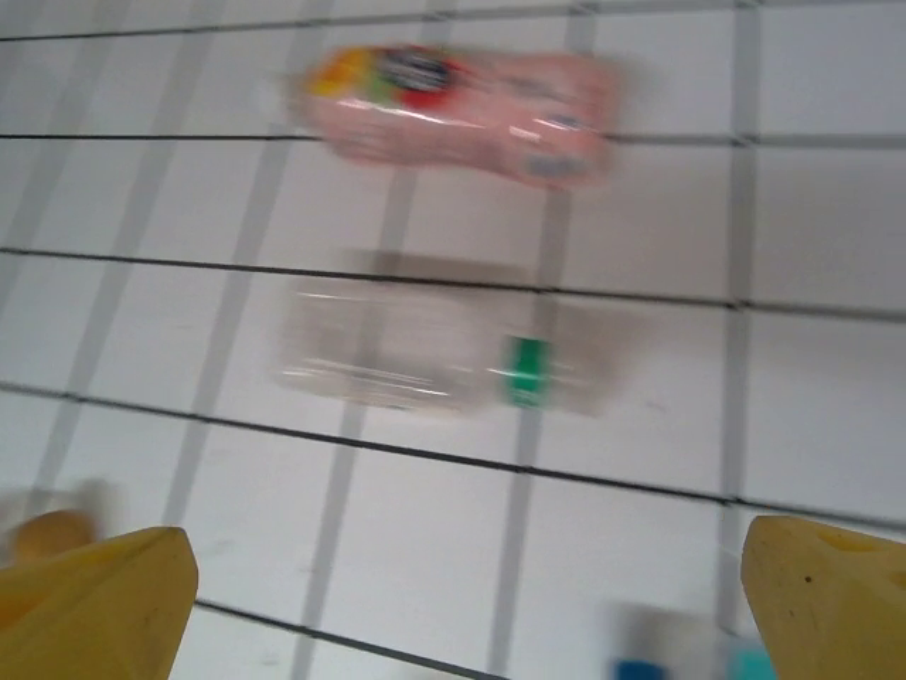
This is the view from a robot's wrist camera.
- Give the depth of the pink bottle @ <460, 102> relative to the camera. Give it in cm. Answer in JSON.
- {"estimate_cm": 29.7}
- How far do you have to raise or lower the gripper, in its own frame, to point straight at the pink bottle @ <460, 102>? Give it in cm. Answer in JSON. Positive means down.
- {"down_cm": -5.6}
